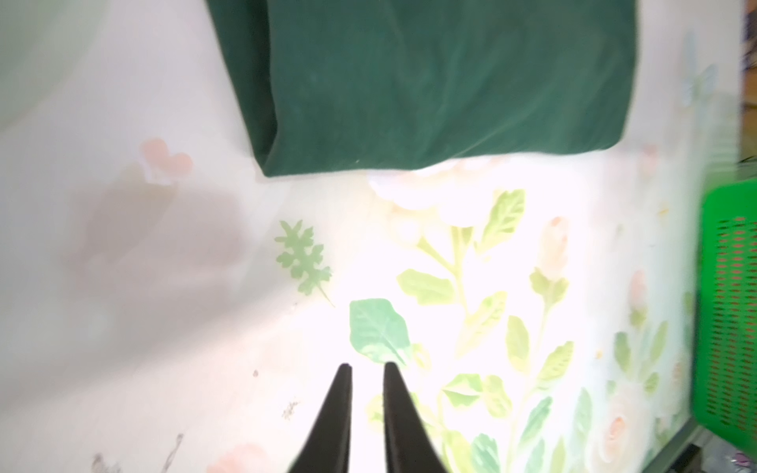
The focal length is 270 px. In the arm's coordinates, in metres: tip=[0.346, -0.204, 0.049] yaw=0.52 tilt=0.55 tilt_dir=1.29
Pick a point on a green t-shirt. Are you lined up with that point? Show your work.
Green t-shirt: pixel (450, 81)
Spot straight below the gripper: (336, 326)
Offset right in the picture ≈ 0.053 m
Offset up in the picture ≈ 0.113 m
Picture right, in the arm's axes = (cos(yaw), sin(yaw)) = (cos(0.52), sin(0.52)) = (0.868, 0.497)
Picture up, in the arm's axes = (-sin(yaw), cos(yaw)) = (-0.497, 0.868)
Move = offset right * picture right + offset up * picture up = 0.053 * (0.868, 0.497) + 0.113 * (-0.497, 0.868) = (-0.010, 0.124) m
New position = tip + move = (0.346, -0.204) + (-0.010, 0.124) = (0.336, -0.080) m
Length of the move = sqrt((-0.010)^2 + 0.124^2) = 0.124 m
Lined up (within 0.02 m)? 0.124 >= 0.02, so no
